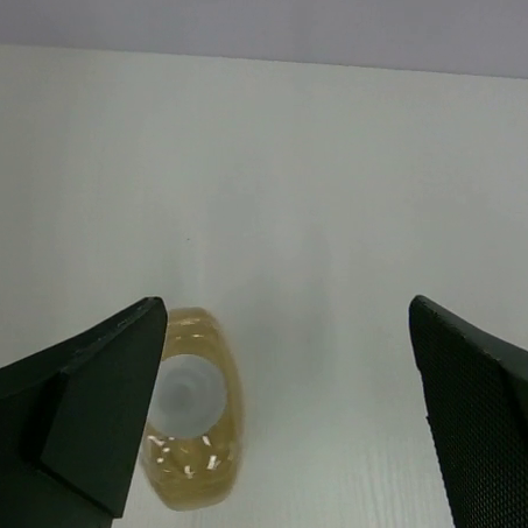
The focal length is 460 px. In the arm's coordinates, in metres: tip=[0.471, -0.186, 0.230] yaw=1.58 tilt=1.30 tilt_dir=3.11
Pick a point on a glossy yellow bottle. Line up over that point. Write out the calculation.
Glossy yellow bottle: pixel (189, 467)
Going straight down, the gripper lands at: (242, 391)
Offset right in the picture ≈ -0.028 m
Offset up in the picture ≈ -0.049 m
Picture right, in the arm's axes = (cos(yaw), sin(yaw)) = (cos(1.58), sin(1.58)) = (-0.009, 1.000)
Picture up, in the arm's axes = (-sin(yaw), cos(yaw)) = (-1.000, -0.009)
Move = offset right × picture right + offset up × picture up = -0.028 × (-0.009, 1.000) + (-0.049) × (-1.000, -0.009) = (0.049, -0.028) m
New position = tip + move = (0.471, -0.186) + (0.049, -0.028) = (0.520, -0.214) m
Length of the move = √(0.049² + (-0.028)²) = 0.056 m
Lined up before the move (within 0.02 m)? 0.056 ≥ 0.02, so no
